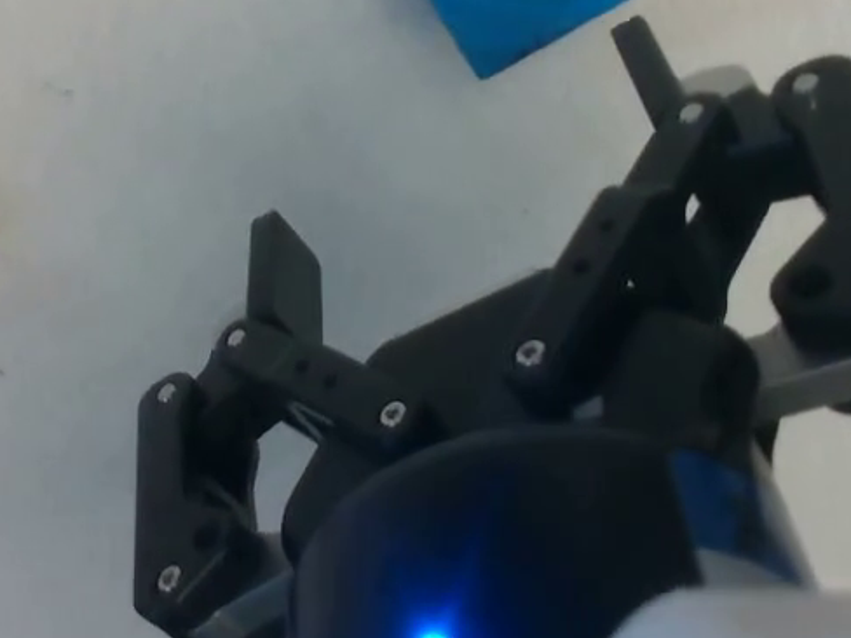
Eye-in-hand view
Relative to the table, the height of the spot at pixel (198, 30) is 0.0cm.
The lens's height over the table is 32.8cm.
